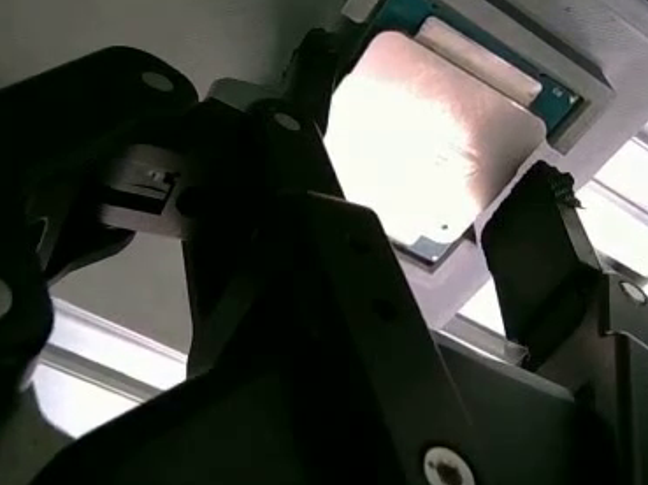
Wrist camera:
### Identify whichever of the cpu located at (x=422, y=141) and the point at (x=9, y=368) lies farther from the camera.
The cpu located at (x=422, y=141).

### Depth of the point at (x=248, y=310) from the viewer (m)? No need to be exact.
Roughly 0.10 m.

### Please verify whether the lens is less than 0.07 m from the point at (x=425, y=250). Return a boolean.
False

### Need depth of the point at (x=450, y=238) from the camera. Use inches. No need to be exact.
Roughly 6 in.

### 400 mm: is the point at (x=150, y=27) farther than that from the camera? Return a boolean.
False

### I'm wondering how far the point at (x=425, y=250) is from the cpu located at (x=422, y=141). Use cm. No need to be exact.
Roughly 3 cm.

